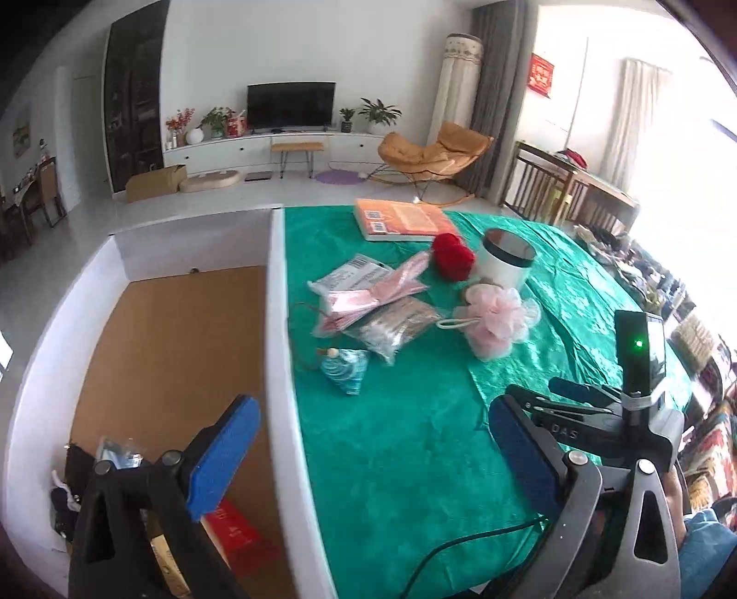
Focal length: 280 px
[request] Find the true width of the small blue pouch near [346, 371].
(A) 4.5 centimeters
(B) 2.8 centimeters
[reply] (A)
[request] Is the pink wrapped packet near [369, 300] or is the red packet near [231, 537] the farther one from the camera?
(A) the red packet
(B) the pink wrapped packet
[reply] (B)
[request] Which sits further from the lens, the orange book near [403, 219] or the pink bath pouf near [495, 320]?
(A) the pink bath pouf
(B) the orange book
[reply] (B)
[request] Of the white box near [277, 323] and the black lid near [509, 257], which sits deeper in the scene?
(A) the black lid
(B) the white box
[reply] (A)
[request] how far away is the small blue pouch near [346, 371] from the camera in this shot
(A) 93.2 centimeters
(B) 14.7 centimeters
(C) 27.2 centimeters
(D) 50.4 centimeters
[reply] (C)
